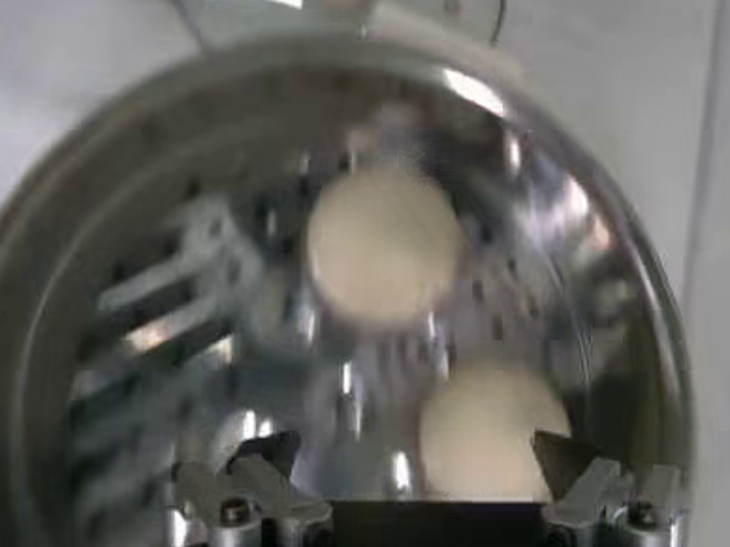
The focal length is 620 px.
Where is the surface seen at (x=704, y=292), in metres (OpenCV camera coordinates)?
(0.293, 0.016, 0.517)

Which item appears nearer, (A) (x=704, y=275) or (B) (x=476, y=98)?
(B) (x=476, y=98)

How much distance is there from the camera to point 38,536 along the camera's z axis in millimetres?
243

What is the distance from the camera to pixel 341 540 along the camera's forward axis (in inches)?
5.83

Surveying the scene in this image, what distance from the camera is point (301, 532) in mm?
143

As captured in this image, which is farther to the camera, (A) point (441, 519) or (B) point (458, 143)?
(B) point (458, 143)

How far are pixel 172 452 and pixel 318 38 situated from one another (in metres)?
0.189

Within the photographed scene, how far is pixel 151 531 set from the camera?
267 mm

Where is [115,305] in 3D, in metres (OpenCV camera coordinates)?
(-0.113, 0.015, 0.283)

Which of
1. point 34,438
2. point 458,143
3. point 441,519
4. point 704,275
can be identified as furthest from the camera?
point 704,275

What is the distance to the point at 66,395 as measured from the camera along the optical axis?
10.62 inches

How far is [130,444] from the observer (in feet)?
0.891

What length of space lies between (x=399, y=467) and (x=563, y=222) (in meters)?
0.144

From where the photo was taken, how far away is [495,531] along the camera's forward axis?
0.151 m

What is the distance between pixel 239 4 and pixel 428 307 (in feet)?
1.027

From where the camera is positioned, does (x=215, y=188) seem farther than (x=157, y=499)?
Yes

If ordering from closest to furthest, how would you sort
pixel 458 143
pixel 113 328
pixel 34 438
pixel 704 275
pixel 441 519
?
pixel 441 519, pixel 34 438, pixel 113 328, pixel 458 143, pixel 704 275

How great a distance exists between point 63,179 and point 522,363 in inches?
8.40

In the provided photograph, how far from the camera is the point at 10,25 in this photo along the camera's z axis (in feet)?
1.449

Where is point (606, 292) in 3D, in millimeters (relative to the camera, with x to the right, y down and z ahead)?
(116, 9, 292)

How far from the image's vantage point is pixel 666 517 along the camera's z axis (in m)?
0.144

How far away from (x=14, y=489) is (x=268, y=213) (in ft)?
0.518

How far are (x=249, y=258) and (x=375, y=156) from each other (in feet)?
0.271
